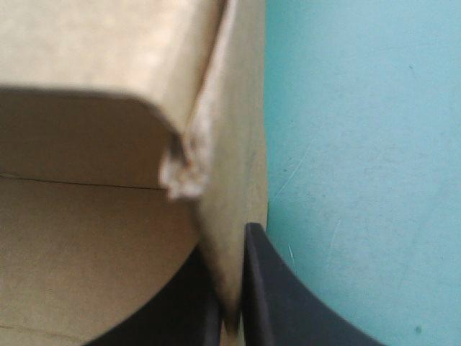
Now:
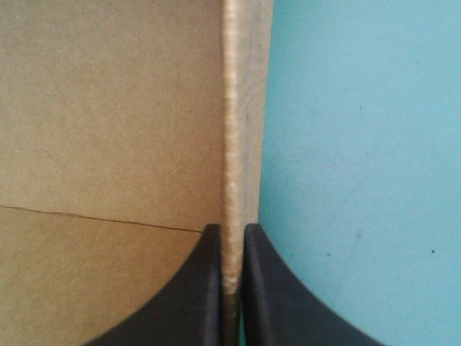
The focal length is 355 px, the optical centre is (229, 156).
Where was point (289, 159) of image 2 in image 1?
[313, 156]
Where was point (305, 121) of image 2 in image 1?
[328, 92]
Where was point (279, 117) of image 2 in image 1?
[284, 94]
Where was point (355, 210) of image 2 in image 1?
[453, 227]
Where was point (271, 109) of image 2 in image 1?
[269, 85]
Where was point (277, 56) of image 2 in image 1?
[268, 11]
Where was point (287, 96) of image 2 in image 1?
[292, 61]
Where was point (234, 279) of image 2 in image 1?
moved
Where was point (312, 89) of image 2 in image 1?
[330, 43]
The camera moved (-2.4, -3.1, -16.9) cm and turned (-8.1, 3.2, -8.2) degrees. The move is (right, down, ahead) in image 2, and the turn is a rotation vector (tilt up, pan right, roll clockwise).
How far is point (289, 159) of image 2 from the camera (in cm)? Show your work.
Match in image 1: (313, 156)
Lens distortion: small
Corrected for the turn = (313, 156) rotated by (8.1, -3.2, 8.2) degrees = (296, 117)
Disparity in y = 117 - 159 = -42 px
Pixels from centre = 117 - 156 = -39 px
Depth = (focal length * move down - pixels from centre * move ahead) / disparity = (355 * (-3.1) - (-39) * (-16.9)) / (-42) = (-1100.5 - 659.1) / (-42) = -1759.6 / (-42) = 41.9 cm
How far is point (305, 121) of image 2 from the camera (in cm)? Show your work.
Match in image 1: (328, 92)
Lens distortion: small
Corrected for the turn = (328, 92) rotated by (8.1, -3.2, 8.2) degrees = (322, 54)
Disparity in y = 54 - 121 = -67 px
Pixels from centre = 54 - 156 = -102 px
Depth = (focal length * move down - pixels from centre * move ahead) / disparity = (355 * (-3.1) - (-102) * (-16.9)) / (-67) = (-1100.5 - 1723.8) / (-67) = -2824.3 / (-67) = 42.2 cm
